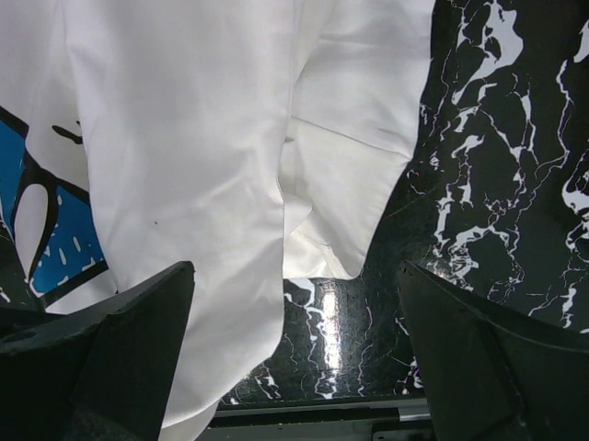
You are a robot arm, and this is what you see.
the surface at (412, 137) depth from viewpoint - 24.1 cm
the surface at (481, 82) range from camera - 22.4 cm
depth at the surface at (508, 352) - 7.2 cm
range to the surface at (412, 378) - 38.1 cm
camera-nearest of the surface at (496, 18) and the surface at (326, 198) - the surface at (496, 18)
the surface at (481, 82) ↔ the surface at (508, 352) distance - 20.3 cm
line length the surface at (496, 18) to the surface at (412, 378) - 33.4 cm
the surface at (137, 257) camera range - 19.1 cm
